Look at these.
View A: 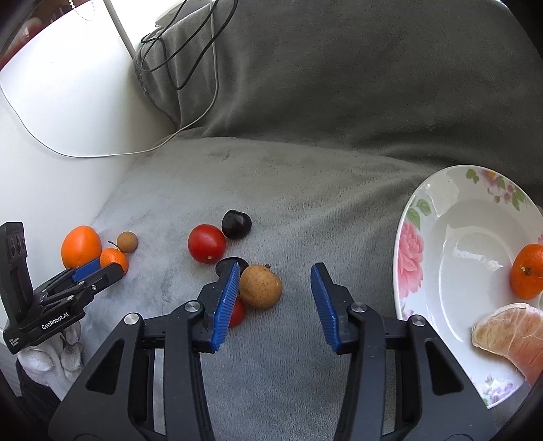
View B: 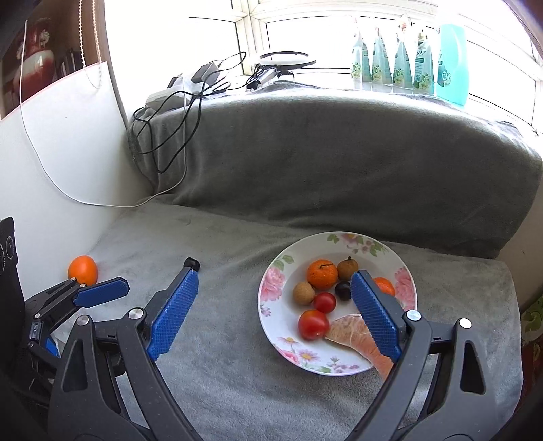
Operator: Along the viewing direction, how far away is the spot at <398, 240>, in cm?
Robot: The distance from the camera to the spot at <398, 240> is 28.3 cm.
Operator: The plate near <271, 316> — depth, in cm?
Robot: Measured from the camera, the plate near <271, 316> is 20.3 cm away.
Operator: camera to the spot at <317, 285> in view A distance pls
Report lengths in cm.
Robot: The estimated depth of the spot at <317, 285> in view A from the camera is 9.9 cm.
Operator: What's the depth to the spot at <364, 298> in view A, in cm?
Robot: The depth at the spot at <364, 298> in view A is 11.8 cm.
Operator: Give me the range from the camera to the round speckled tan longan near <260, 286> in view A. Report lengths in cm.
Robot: The range from the camera to the round speckled tan longan near <260, 286> in view A is 12.2 cm.
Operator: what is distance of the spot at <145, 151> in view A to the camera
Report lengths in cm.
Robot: The z-distance from the camera to the spot at <145, 151> in view A is 33.6 cm.
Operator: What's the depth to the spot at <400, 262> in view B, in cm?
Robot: The distance from the camera to the spot at <400, 262> in view B is 21.5 cm.
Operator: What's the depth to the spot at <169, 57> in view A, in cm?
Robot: The camera sees the spot at <169, 57> in view A at a depth of 21.4 cm.
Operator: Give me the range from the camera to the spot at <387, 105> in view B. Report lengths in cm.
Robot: The distance between the lens and the spot at <387, 105> in view B is 19.3 cm.
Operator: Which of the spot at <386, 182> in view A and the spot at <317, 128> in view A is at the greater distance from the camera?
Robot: Of the pair the spot at <386, 182> in view A and the spot at <317, 128> in view A, the one farther out is the spot at <317, 128> in view A.
